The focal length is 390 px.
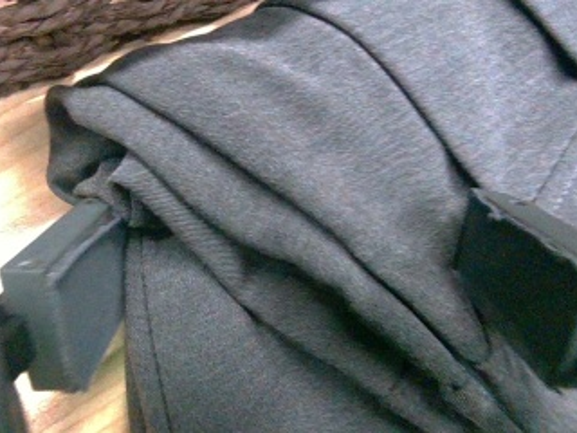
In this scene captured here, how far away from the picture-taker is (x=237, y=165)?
8.7cm

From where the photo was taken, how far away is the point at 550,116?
0.129 meters

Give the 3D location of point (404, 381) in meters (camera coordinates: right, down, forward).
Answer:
(0.026, 0.037, 0.089)

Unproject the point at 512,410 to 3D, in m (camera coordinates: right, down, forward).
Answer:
(0.052, 0.045, 0.091)

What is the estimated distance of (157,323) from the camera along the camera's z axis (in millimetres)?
86

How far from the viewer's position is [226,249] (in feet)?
0.289

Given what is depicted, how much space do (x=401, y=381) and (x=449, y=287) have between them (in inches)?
0.96

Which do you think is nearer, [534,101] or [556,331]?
[556,331]

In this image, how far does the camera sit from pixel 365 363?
90mm

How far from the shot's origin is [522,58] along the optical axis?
0.134 m

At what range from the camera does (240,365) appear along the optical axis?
87 millimetres

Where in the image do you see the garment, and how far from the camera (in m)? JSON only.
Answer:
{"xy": [318, 163], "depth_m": 0.090}

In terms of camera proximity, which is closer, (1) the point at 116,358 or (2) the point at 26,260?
(2) the point at 26,260

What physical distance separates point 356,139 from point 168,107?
0.044 m

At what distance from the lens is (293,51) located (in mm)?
98

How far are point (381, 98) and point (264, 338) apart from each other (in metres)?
0.065

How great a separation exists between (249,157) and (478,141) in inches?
2.59

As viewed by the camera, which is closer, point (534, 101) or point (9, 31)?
point (9, 31)
